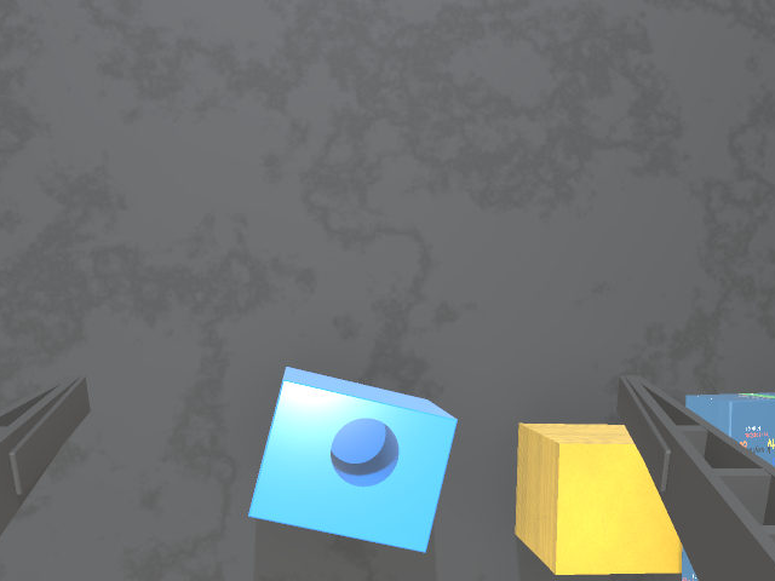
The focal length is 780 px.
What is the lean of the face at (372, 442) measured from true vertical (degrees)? 90°
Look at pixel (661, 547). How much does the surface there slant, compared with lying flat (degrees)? 0°
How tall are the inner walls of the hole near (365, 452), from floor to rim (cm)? 4.4 centimeters
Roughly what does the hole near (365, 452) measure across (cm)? 2.4 centimeters
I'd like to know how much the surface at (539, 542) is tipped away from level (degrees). 90°
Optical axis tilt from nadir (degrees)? 7°
